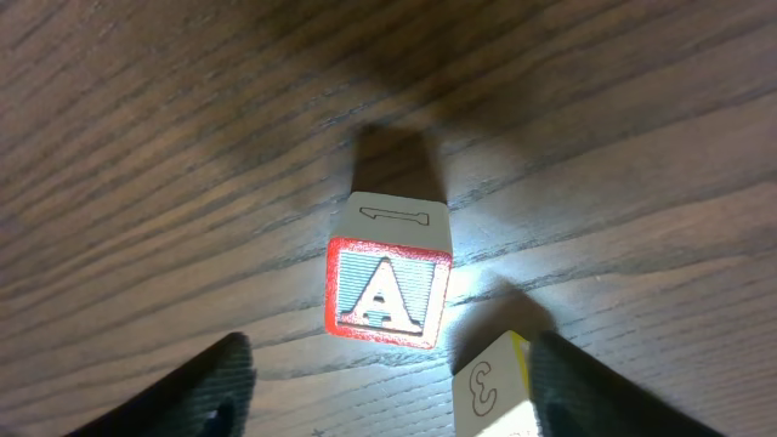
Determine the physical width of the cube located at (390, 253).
2.9 centimeters

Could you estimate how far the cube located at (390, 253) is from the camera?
9.1 centimeters

